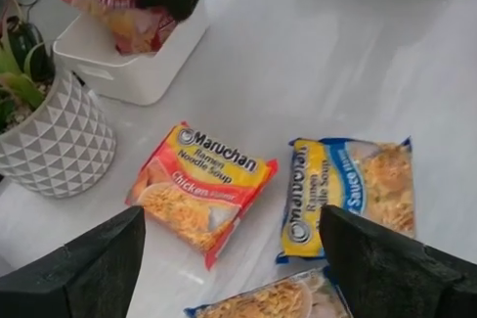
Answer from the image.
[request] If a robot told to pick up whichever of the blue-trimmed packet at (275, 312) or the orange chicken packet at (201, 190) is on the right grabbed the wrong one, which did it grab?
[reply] the orange chicken packet
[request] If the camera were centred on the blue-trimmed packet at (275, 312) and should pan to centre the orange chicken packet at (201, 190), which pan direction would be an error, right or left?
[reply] right
